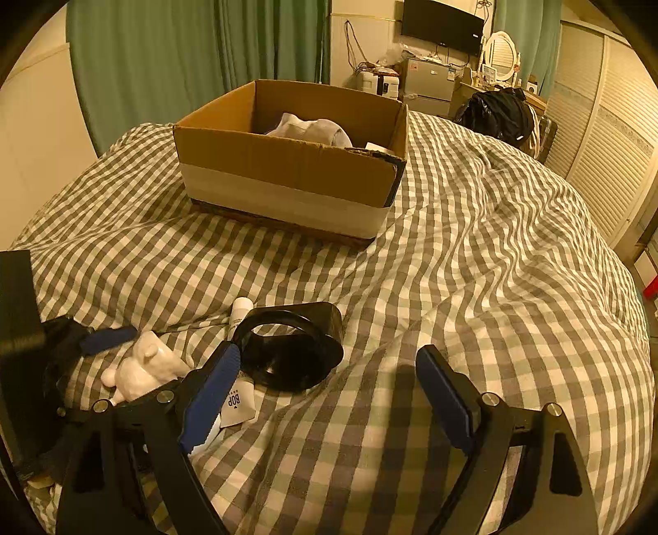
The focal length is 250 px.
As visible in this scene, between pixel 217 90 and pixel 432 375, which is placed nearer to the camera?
pixel 432 375

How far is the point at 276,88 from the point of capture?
0.286m

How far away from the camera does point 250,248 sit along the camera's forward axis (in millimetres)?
244

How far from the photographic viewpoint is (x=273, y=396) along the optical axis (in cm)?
15.7

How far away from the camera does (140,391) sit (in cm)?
12.2

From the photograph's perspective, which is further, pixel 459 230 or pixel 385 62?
pixel 385 62

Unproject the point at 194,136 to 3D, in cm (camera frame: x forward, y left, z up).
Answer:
(17.8, 11.9, 12.5)

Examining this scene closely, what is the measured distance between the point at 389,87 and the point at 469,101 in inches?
26.43

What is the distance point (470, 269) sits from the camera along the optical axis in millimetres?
222

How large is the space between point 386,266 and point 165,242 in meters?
0.218

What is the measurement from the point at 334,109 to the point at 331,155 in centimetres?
18.9

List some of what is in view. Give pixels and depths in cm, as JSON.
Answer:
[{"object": "black bag", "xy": [498, 111], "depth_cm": 89.2}, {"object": "fridge", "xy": [428, 82], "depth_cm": 138.3}, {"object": "open cardboard box", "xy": [288, 165], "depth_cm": 19.0}, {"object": "white cloth", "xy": [313, 130], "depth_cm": 28.4}, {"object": "black glossy holder", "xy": [294, 350], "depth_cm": 16.4}, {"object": "bedspread", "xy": [473, 268], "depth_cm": 22.1}]

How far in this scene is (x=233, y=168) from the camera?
20.0 cm

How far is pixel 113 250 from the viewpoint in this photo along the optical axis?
0.180m

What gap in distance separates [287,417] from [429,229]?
8.81 inches

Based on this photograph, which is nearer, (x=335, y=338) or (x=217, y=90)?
(x=335, y=338)

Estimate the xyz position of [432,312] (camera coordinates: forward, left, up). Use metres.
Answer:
(0.162, -0.071, -0.024)

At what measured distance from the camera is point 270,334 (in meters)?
0.173
